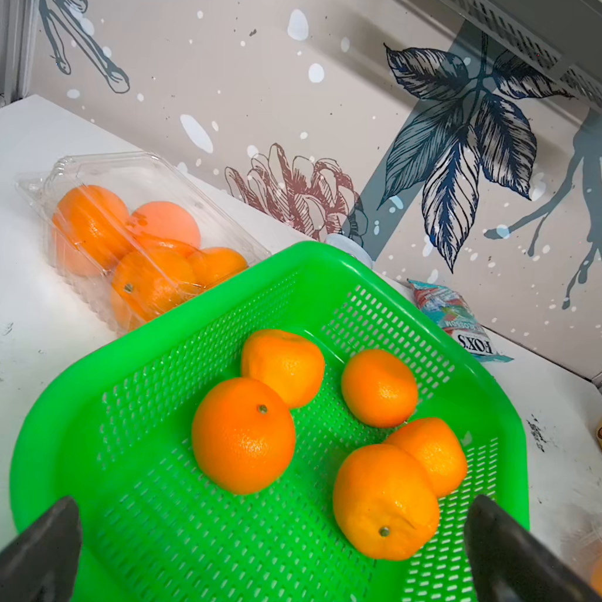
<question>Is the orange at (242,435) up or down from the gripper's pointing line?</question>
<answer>down</answer>
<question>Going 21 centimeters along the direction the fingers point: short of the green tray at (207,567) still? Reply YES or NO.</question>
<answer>NO</answer>
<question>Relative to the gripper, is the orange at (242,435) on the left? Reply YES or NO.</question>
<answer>YES</answer>
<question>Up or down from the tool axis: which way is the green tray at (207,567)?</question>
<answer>down</answer>
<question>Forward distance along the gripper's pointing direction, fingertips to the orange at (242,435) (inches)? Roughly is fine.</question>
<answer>around 5 inches</answer>
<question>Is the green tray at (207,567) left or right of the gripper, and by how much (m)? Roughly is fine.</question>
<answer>left by 0.04 meters</answer>
